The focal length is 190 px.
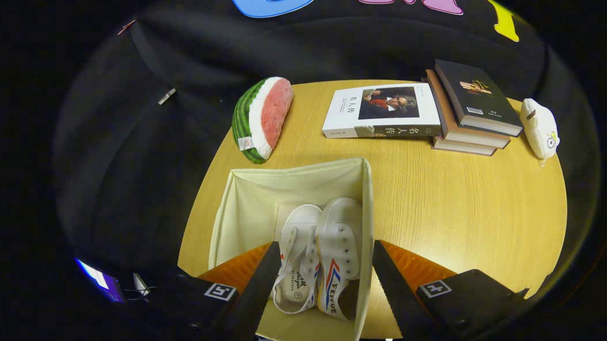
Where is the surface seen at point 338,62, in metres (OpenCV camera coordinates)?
(0.111, -0.451, 0.566)

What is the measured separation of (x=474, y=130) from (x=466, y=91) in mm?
108

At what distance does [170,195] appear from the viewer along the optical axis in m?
0.729

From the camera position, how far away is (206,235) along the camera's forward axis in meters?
0.457

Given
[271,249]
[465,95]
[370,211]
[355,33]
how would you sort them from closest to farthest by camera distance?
[271,249]
[370,211]
[465,95]
[355,33]

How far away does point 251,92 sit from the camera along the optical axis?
47.3cm

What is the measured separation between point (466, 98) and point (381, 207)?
32.3cm

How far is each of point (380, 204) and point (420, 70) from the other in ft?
1.902

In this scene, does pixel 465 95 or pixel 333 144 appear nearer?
pixel 465 95

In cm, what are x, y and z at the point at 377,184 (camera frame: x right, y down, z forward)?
(15.0, 3.2, 36.0)

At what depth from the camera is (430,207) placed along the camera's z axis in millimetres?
295

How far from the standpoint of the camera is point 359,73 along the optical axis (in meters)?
0.589

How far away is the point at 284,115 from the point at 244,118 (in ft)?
0.371

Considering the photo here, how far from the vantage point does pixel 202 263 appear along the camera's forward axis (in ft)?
1.367

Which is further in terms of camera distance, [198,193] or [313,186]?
[198,193]

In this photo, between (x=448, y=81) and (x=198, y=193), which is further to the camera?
(x=198, y=193)

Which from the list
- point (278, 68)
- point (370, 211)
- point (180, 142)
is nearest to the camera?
point (370, 211)

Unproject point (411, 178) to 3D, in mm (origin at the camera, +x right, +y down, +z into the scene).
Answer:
(217, 18, 338)

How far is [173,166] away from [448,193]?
1.041 metres

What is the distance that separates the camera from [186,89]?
73.8 centimetres

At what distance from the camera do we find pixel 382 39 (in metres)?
0.432

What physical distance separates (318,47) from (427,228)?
696 millimetres

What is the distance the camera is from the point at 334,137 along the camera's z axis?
0.443 meters
